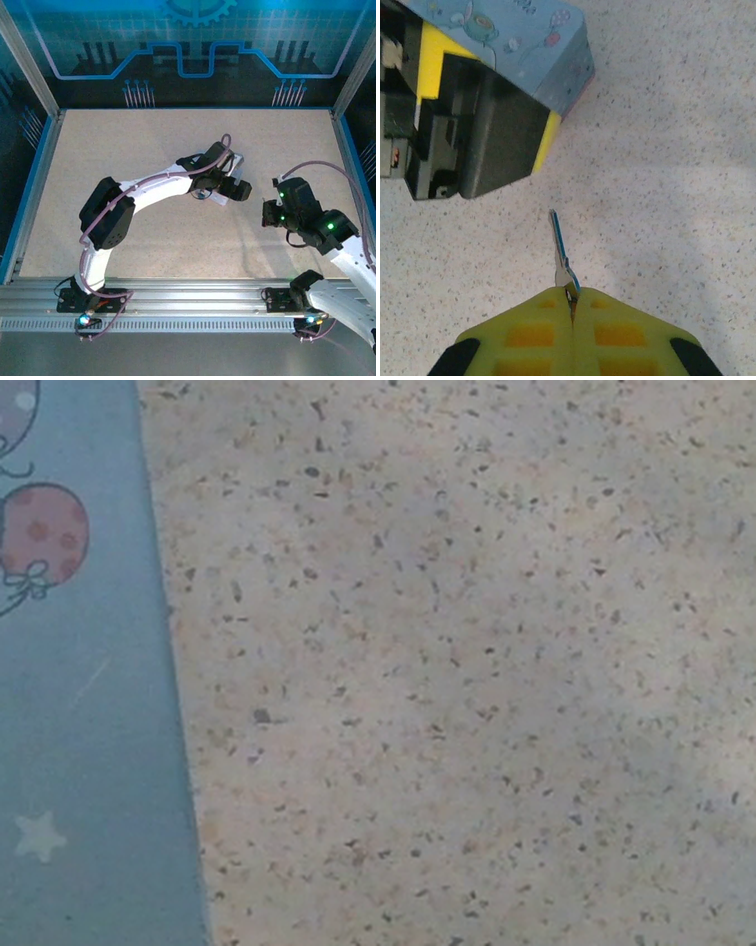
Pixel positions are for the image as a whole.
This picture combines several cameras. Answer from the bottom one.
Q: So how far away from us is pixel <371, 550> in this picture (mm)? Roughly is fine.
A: Looks like 207 millimetres.
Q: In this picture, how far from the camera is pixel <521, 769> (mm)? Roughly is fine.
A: Approximately 213 millimetres.
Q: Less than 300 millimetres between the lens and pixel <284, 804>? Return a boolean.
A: True
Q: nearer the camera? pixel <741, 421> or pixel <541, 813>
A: Pixel <541, 813>.
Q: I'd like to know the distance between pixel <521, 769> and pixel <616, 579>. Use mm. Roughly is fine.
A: Close to 59 millimetres.
